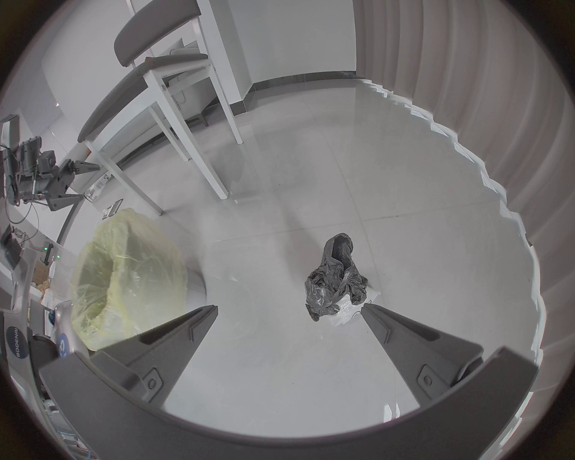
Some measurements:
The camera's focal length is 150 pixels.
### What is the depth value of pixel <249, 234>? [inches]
17.0in

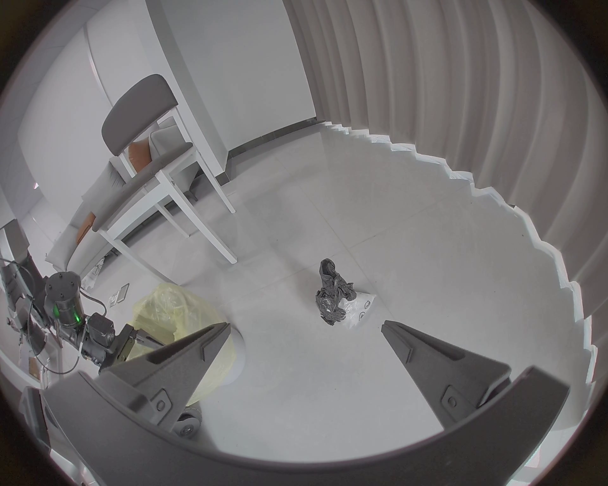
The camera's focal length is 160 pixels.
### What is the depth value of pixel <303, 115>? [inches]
65.9in

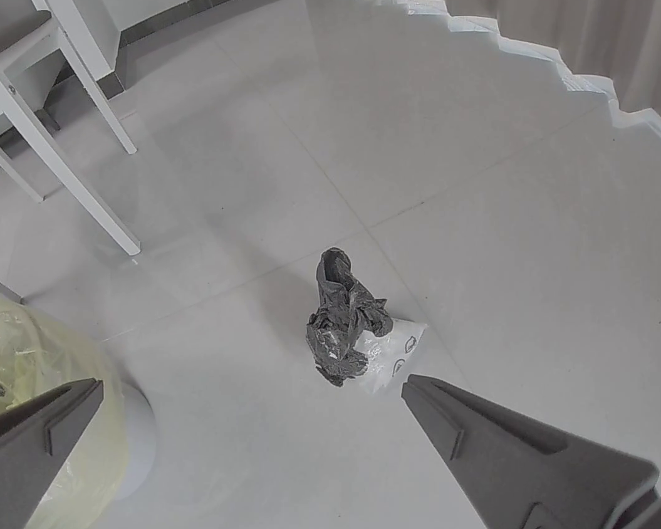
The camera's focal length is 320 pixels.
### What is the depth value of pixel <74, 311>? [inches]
20.6in

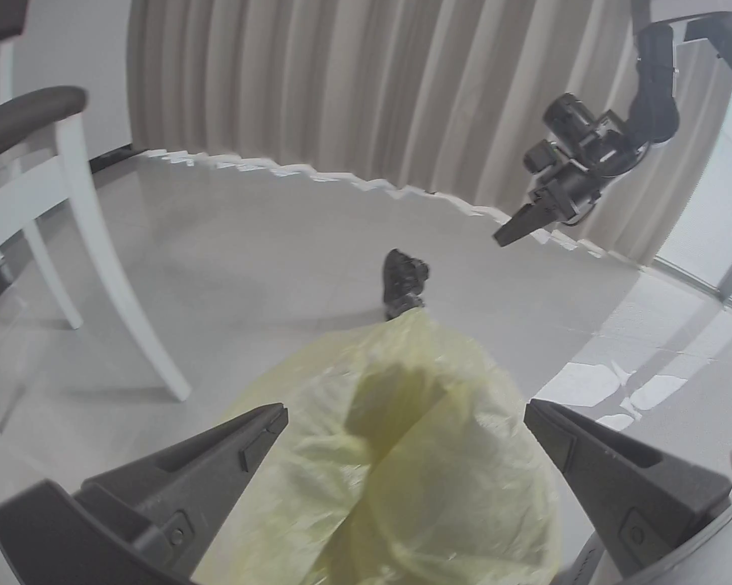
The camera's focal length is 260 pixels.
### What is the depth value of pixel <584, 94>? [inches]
26.9in

